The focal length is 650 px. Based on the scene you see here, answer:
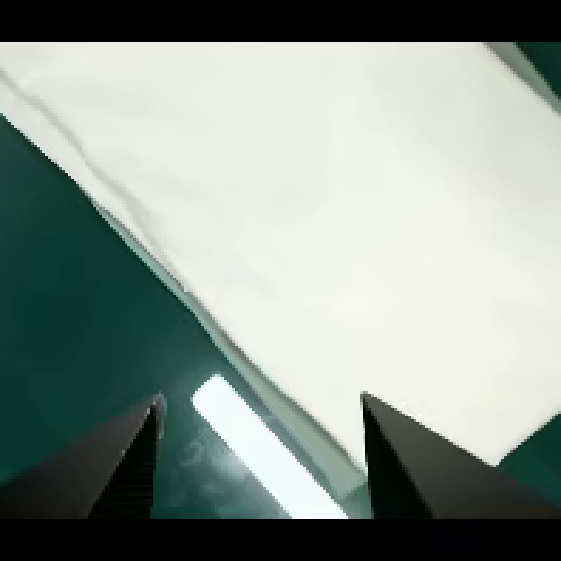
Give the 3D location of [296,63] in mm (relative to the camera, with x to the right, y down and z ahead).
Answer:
(8, -112, 345)

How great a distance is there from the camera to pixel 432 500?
125mm

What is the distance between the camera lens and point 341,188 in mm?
341

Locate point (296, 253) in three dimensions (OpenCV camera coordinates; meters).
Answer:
(0.008, -0.014, 0.348)

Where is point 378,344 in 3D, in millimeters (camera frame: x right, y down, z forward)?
(50, 33, 340)

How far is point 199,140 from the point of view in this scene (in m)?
0.357

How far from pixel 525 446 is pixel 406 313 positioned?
8.6 centimetres

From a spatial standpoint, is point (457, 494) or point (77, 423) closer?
point (457, 494)

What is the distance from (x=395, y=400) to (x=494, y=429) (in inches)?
1.92

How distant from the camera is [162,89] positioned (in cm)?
36.0

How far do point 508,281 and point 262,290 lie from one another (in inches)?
4.81

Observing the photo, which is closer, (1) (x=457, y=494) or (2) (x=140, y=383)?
(1) (x=457, y=494)

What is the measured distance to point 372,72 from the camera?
1.111ft

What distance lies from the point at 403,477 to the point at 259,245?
22.5 centimetres

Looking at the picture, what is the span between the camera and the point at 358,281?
13.42 inches

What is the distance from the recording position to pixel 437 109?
333 millimetres

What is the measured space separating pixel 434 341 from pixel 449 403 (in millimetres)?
32

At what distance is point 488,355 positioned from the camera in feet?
1.073

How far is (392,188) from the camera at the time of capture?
33.6 cm

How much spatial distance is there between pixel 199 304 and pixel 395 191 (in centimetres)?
12.1
